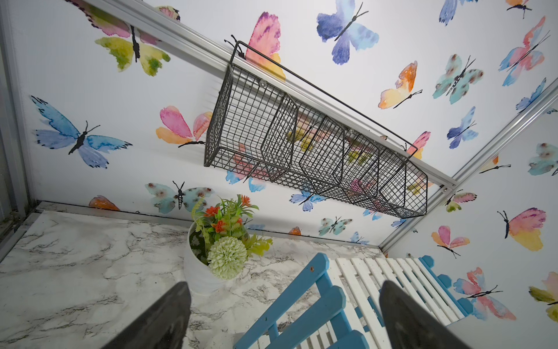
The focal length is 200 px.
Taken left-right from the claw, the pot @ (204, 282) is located 5.8 inches left.
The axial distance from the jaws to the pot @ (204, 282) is 7.3 inches.
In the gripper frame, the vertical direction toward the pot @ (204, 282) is down.
